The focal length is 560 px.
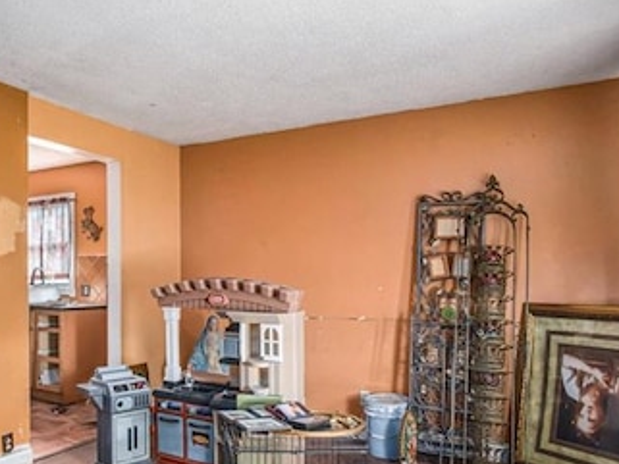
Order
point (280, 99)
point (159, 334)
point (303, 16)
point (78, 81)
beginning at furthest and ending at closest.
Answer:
point (159, 334), point (280, 99), point (78, 81), point (303, 16)

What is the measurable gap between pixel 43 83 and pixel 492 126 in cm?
301

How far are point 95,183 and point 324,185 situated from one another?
2468 mm

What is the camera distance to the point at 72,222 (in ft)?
18.5

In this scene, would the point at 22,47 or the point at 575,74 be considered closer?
the point at 22,47

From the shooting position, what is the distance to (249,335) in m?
3.40

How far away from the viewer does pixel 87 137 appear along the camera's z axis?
13.5ft

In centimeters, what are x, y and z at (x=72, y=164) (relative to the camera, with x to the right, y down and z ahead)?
(-254, -73, 571)

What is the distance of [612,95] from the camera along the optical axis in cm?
399

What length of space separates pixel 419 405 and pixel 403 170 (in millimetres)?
1708

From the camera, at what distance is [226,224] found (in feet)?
16.4

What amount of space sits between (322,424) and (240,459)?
2.15 feet

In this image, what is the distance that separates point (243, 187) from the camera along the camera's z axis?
4957mm

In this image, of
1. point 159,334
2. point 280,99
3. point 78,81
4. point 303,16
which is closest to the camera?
point 303,16

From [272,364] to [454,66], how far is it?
203 cm

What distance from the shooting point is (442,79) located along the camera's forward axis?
380cm

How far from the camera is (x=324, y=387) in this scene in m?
4.52

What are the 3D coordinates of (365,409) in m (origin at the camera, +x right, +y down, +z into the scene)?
(0.37, 1.27, 4.08)

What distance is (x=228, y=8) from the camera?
263cm

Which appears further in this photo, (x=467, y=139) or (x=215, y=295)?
(x=467, y=139)

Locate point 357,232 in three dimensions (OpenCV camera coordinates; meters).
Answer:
(0.33, 0.01, 4.52)

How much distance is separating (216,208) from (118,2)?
8.89 ft

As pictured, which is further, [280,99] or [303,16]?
[280,99]
